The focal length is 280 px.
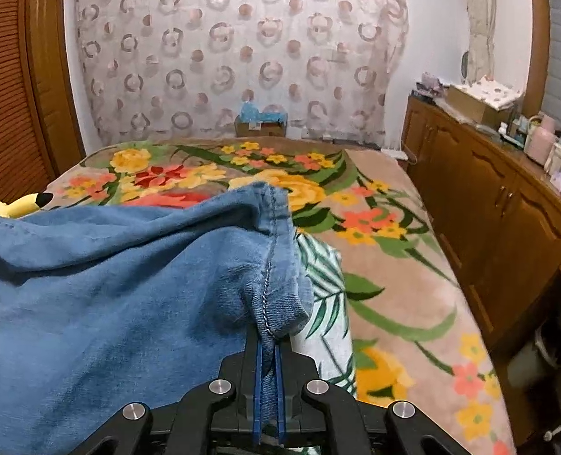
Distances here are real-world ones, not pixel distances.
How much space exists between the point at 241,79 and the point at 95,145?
1134 mm

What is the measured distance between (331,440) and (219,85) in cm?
180.7

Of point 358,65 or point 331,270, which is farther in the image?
point 358,65

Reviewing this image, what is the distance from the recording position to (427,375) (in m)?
0.31

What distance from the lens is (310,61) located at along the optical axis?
1454mm

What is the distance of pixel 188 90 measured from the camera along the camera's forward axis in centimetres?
155.6

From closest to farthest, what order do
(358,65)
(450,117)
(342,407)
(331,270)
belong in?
(342,407)
(331,270)
(450,117)
(358,65)

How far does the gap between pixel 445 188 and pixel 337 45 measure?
102.4 cm

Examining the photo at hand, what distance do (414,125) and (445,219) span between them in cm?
67.7

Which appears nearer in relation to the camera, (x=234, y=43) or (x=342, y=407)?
(x=342, y=407)

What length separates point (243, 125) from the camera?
162.2 cm

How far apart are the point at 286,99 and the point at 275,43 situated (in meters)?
0.38

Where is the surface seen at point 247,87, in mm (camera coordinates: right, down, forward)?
(-196, -875, 1555)

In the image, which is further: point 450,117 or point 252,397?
point 450,117

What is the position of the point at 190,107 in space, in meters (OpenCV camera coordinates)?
(-0.567, -0.793, 1.622)

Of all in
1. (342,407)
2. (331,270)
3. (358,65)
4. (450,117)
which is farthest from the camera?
(358,65)

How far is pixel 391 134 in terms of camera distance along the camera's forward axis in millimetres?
1722

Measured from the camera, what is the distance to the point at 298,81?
5.028 ft

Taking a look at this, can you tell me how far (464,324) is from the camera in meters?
0.38

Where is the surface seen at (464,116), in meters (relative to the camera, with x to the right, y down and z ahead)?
(0.923, -0.597, 1.099)

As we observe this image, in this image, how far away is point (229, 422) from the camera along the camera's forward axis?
0.06 metres

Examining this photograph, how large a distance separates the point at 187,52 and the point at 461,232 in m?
1.81

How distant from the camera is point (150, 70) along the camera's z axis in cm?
144.9
